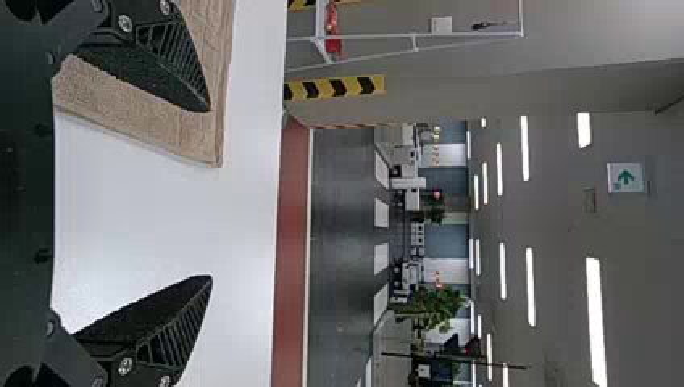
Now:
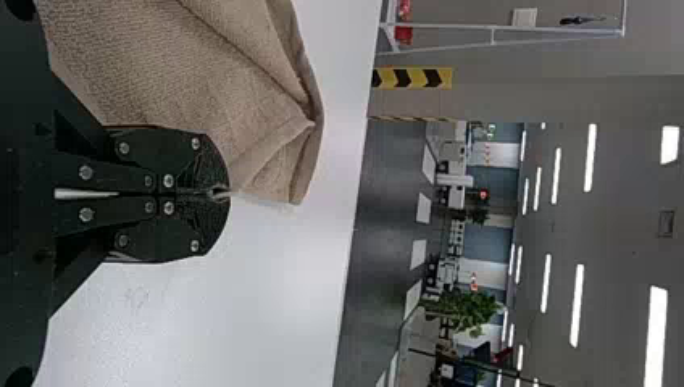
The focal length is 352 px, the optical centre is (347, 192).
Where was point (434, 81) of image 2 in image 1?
[368, 88]
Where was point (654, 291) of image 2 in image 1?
[588, 262]
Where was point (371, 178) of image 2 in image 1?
[324, 187]
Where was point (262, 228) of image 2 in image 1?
[177, 213]
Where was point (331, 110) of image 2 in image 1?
[241, 112]
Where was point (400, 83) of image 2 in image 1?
[337, 92]
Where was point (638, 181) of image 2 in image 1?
[565, 165]
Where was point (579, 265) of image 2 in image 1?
[528, 249]
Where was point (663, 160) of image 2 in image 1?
[581, 144]
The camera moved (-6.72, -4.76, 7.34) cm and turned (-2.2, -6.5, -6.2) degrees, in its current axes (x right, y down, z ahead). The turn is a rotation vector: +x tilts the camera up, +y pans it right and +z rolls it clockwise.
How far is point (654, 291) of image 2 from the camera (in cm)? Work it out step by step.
In image 1: (588, 262)
Lens distortion: small
Without the rotation = (588, 262) rotated by (2.2, 6.5, 6.2) degrees = (640, 284)
Parallax in x = 640 - 654 = -14 px
Pixels from centre = 640 - 347 = 293 px
Depth = (focal length * move right - pixels from centre * move ahead) / parallax = (352 * (-6.72) - 293 * 7.34) / (-14) = (-2365.44 - 2150.62) / (-14) = -4516.06 / (-14) = 322.6 cm
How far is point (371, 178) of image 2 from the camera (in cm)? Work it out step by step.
In image 1: (324, 187)
Lens distortion: small
Without the rotation = (324, 187) rotated by (2.2, 6.5, 6.2) degrees = (365, 173)
Parallax in x = 365 - 371 = -6 px, too small to triangulate
Estimated depth ≈ 362.2 cm
